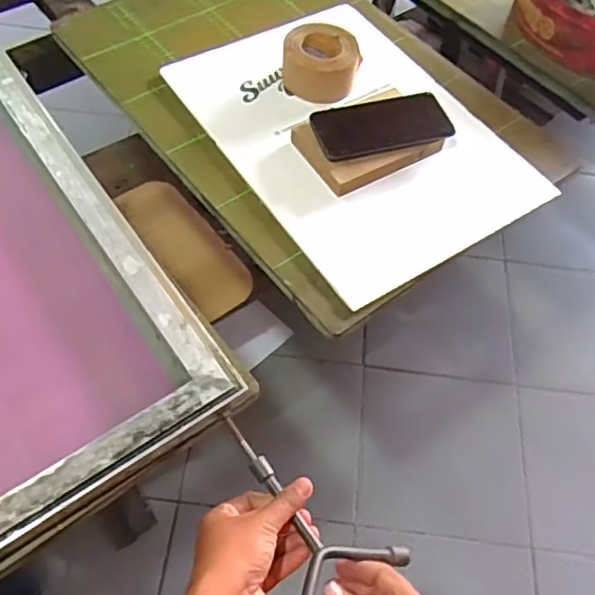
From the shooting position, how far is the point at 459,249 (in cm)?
65.9

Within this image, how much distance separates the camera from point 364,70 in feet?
2.622

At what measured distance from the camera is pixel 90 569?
128.6 cm

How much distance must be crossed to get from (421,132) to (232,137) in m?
0.221

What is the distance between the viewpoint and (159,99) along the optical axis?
0.758m

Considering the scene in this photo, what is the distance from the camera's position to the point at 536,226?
181.2 centimetres

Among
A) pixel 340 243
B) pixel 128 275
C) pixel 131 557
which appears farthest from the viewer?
pixel 131 557

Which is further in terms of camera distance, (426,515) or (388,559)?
(426,515)

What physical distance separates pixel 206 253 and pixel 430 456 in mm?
739

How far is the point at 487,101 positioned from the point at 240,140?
0.315 m

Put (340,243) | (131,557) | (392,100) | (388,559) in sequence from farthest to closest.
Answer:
1. (131,557)
2. (392,100)
3. (340,243)
4. (388,559)

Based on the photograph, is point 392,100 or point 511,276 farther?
point 511,276

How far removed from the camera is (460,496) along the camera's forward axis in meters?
1.440

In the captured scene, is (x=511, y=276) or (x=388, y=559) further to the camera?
(x=511, y=276)

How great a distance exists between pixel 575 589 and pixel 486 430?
0.381 meters

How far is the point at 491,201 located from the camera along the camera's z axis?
695mm

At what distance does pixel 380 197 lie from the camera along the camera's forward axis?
69.9 cm

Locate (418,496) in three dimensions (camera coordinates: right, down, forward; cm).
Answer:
(28.2, 46.3, 143.9)

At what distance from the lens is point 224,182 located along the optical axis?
69.7 centimetres

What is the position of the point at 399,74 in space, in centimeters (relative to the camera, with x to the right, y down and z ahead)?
(13.2, -28.8, 79.6)

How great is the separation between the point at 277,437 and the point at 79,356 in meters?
1.035

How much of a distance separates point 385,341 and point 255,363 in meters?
0.360

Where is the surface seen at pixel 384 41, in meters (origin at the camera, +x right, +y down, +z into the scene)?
(0.118, -0.344, 0.832)
